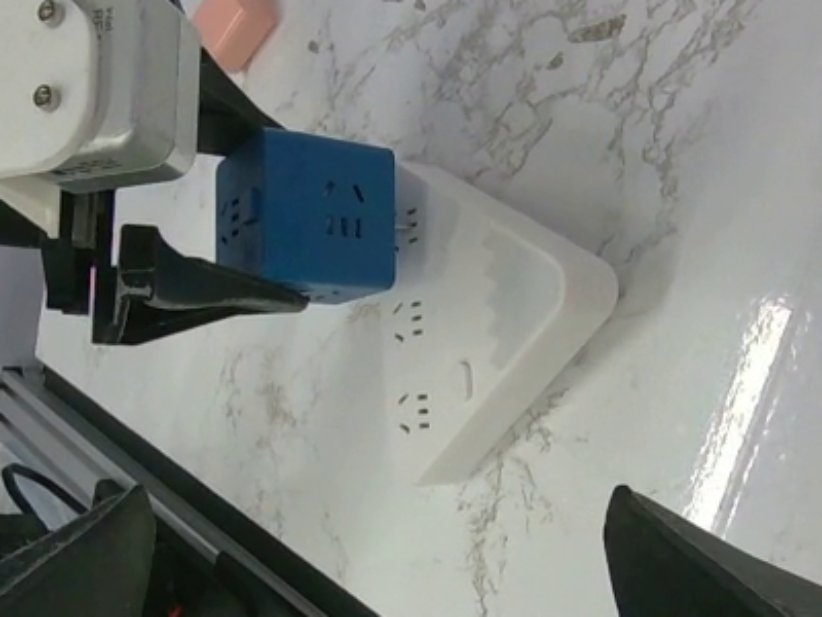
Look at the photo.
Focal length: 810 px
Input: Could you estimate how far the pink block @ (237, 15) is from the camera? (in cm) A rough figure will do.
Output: 46
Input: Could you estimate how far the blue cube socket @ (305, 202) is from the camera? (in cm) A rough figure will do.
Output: 31
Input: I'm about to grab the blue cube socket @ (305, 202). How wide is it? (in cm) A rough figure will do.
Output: 7
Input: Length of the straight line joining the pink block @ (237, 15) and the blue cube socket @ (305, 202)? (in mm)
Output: 215
